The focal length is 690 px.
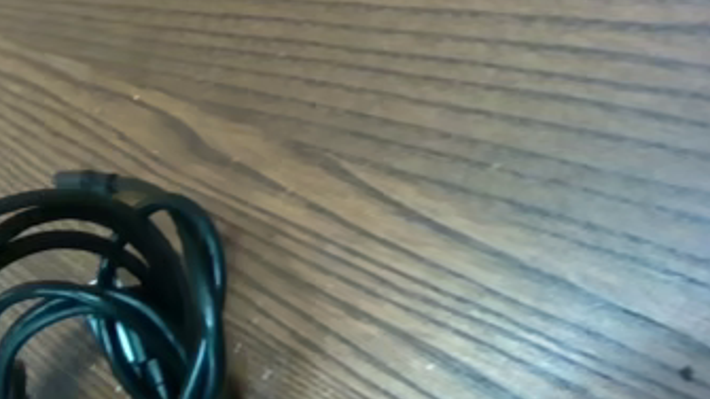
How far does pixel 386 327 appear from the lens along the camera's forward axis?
0.636 ft

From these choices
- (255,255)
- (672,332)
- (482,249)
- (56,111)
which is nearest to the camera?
(672,332)

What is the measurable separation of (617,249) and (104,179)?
169 mm

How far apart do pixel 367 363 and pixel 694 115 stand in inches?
4.04

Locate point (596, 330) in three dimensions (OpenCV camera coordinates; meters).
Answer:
(0.056, 0.031, 0.176)

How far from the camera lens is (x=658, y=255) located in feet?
0.57

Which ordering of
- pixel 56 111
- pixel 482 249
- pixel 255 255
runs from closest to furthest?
pixel 482 249, pixel 255 255, pixel 56 111

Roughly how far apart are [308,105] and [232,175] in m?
0.03

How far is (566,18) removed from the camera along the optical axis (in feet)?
0.65

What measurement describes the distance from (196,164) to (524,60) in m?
0.11

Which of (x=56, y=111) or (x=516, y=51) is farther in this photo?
(x=56, y=111)

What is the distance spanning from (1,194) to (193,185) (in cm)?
9.8

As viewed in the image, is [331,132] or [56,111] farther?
[56,111]

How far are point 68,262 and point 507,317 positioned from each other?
152 millimetres

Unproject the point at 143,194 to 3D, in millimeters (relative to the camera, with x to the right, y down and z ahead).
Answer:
(-76, -2, 237)

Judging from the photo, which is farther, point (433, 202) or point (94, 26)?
point (94, 26)

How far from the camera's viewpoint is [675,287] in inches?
6.78

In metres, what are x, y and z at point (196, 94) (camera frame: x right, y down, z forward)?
(-0.057, -0.038, 0.241)

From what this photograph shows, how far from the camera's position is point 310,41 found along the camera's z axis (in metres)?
0.23

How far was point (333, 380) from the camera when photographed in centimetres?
19.5

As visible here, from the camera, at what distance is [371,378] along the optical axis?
0.19 meters

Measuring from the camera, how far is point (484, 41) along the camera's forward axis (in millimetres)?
206

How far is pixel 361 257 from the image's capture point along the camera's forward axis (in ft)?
0.66
